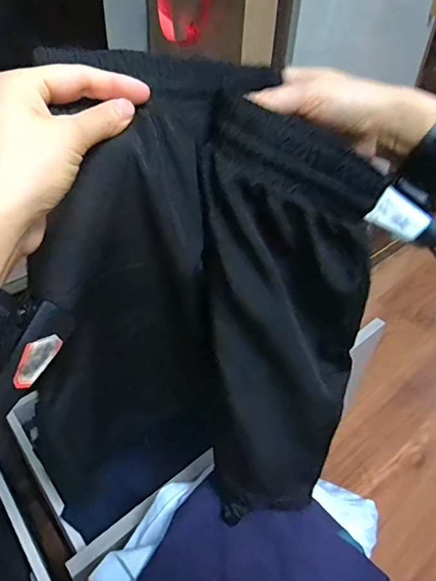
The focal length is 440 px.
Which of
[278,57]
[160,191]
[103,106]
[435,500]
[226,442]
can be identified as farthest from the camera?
[435,500]

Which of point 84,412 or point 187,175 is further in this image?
point 84,412

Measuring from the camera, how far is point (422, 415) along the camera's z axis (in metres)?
1.175

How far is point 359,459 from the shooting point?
105.9 cm

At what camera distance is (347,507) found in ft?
1.657

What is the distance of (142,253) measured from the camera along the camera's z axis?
0.993ft

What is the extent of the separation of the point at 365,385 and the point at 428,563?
0.401m

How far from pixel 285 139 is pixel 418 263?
5.281ft

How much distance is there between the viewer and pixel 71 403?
1.094 feet

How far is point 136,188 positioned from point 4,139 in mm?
88

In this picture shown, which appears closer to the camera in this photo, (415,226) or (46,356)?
(46,356)

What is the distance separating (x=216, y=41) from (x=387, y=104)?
0.562 m

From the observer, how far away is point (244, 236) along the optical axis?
0.314 metres

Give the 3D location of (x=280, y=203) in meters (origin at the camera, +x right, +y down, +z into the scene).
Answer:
(0.042, -0.061, 0.303)

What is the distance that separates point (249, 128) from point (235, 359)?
0.619 feet

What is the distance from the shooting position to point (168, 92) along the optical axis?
28.1 cm

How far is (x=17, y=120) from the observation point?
0.197m

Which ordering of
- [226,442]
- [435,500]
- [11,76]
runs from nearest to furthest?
[11,76], [226,442], [435,500]

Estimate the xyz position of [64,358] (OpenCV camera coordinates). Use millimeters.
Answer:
(-109, 47, 309)

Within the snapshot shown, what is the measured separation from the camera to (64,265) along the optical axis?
26.8 centimetres

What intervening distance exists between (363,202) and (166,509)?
0.408 metres

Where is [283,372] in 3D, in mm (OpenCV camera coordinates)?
(52, 65, 369)

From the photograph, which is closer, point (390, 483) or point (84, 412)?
point (84, 412)
